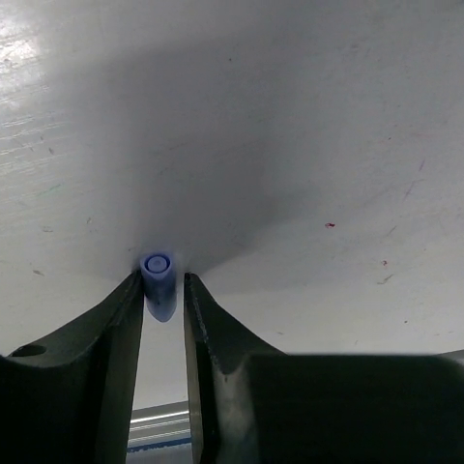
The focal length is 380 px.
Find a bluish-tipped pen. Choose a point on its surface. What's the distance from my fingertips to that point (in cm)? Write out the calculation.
Where the fingertips would meet: pixel (162, 279), depth ≈ 14.9 cm
Bluish-tipped pen: pixel (158, 271), depth ≈ 13.7 cm
Ahead = object depth − fingertip depth = 13.7 − 14.9 = -1.2 cm
Right of the fingertips ≈ -0.1 cm
Down from the fingertips ≈ -0.4 cm
Total distance = √(ahead² + right² + down²) = √((-1.2)² + (-0.1)² + (-0.4)²) = 1.3 cm
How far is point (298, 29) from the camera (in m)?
0.084
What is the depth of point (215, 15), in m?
0.080
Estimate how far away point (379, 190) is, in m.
0.125
